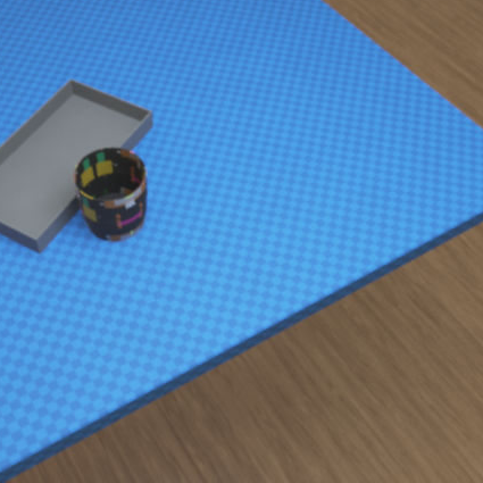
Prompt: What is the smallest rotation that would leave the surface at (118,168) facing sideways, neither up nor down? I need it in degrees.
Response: 2

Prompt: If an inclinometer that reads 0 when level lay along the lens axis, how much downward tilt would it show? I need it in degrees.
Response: 52

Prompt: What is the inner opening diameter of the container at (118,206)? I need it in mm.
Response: 78

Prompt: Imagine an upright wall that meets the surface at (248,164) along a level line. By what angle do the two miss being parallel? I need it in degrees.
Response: 90

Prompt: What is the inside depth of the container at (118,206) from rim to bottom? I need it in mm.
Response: 72

